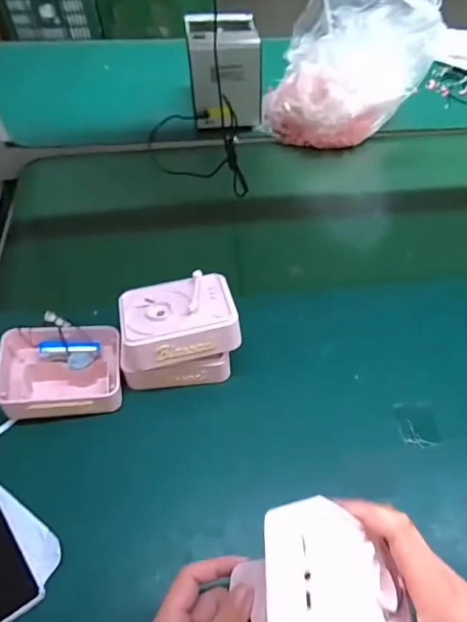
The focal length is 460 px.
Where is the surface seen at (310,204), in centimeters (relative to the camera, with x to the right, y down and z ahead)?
(15.6, -20.9, 94.8)

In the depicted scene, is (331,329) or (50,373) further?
(331,329)

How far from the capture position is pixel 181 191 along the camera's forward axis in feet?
3.05

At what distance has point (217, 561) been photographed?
0.37 meters

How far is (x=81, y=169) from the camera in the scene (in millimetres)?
901

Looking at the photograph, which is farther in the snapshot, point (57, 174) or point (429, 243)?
point (57, 174)

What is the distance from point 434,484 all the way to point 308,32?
0.85m

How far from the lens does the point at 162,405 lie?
57.7 centimetres

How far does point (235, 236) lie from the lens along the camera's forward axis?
837mm

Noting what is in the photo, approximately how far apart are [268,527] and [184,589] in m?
0.12

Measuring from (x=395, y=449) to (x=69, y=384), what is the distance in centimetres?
39.0

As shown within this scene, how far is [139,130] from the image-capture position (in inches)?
45.23

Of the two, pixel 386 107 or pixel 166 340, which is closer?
pixel 166 340

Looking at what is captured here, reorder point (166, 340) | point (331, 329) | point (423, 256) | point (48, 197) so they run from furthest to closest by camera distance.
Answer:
1. point (48, 197)
2. point (423, 256)
3. point (331, 329)
4. point (166, 340)

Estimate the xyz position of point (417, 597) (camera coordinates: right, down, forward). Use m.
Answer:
(0.120, 0.188, 0.271)

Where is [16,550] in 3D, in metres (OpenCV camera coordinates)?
(-0.210, 0.233, 0.438)

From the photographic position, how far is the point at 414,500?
45.9cm

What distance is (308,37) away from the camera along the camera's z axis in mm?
941

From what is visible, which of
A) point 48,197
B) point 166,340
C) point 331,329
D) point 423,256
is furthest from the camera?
point 48,197

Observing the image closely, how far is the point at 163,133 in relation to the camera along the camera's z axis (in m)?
0.92

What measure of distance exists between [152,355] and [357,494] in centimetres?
28.4

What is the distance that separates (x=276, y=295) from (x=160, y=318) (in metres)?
0.20

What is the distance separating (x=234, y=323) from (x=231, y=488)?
0.22 m
